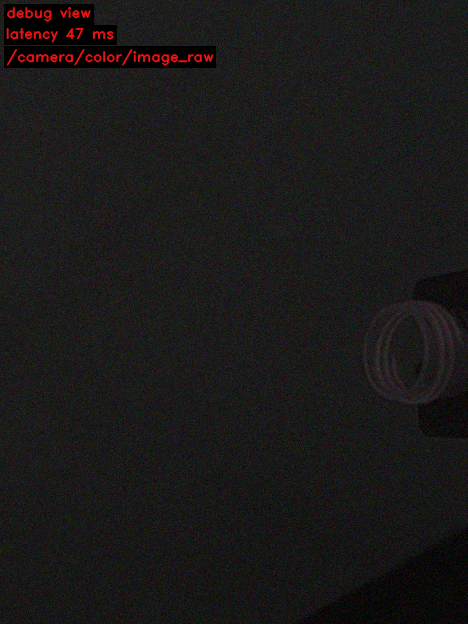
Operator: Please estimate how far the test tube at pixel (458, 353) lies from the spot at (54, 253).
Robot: 655 mm
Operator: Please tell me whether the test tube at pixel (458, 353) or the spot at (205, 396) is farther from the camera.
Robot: the spot at (205, 396)
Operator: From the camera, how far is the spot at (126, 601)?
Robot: 998 mm
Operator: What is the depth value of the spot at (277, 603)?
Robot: 1005 mm
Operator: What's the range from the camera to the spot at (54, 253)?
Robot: 769 mm
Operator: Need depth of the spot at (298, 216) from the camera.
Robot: 757 mm
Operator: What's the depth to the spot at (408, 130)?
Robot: 721 mm
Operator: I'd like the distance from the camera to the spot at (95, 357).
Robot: 823 mm
